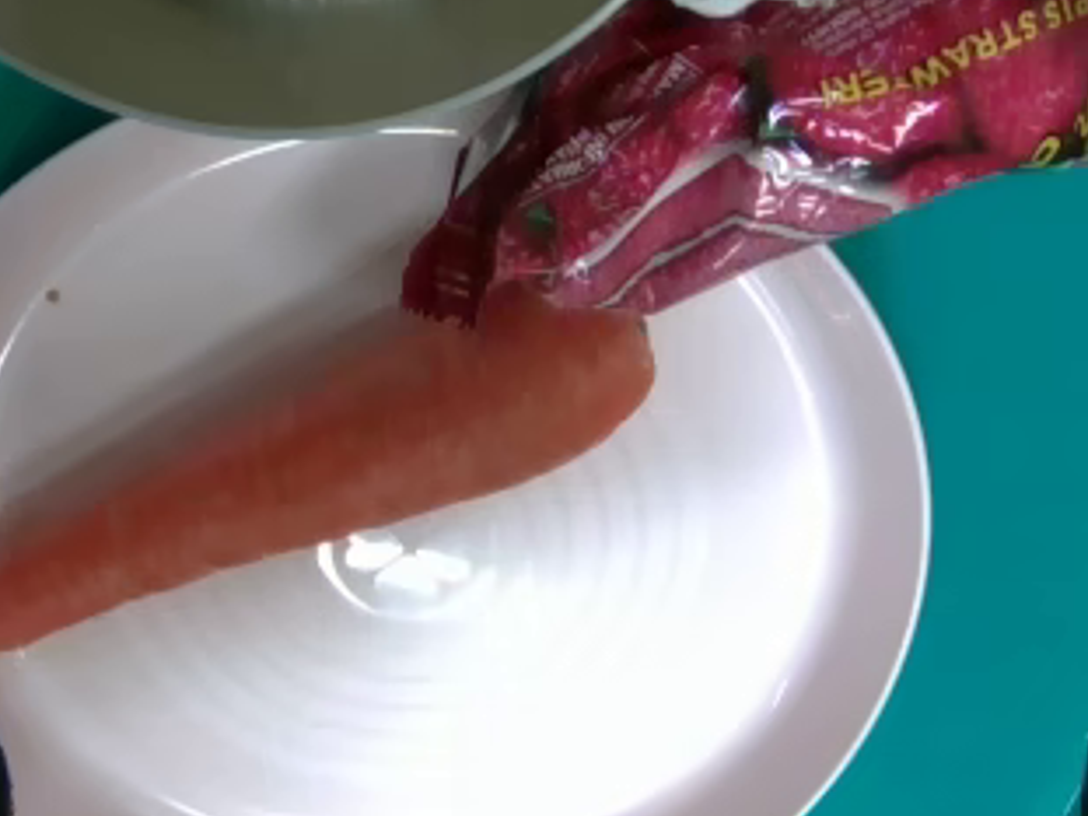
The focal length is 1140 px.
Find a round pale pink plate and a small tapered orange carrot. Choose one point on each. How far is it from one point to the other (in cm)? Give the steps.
Round pale pink plate: at (474, 737), depth ≈ 23.3 cm
Small tapered orange carrot: at (299, 471), depth ≈ 17.8 cm
Difference in the image plane ≈ 6.5 cm
Depth difference = 23.3 − 17.8 = 5.5 cm
Straight-line distance = √(difference in the image plane² + depth difference²) = √(6.5² + 5.5²) = 8.5 cm
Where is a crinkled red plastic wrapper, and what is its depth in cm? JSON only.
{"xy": [823, 106], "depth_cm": 13.7}
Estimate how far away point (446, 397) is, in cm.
17.2
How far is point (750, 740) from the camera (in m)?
0.231
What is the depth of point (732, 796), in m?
0.231
